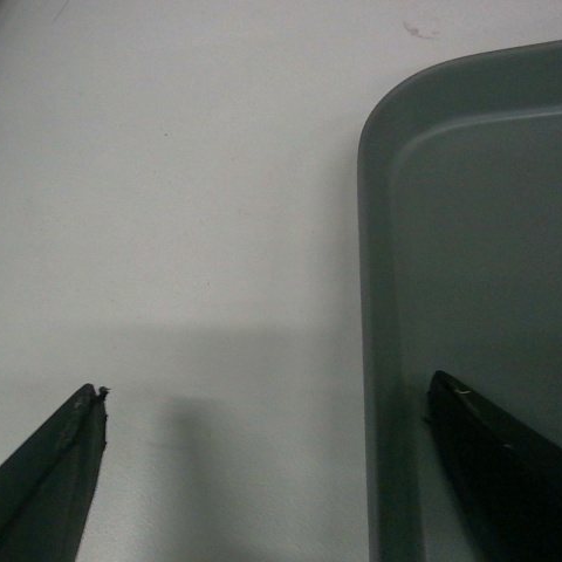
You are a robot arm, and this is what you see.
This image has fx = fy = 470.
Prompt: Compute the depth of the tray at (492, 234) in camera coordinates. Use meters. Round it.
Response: The camera is 0.12 m from the tray at (492, 234).

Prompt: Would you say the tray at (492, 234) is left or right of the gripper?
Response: Right for the tray at (492, 234).

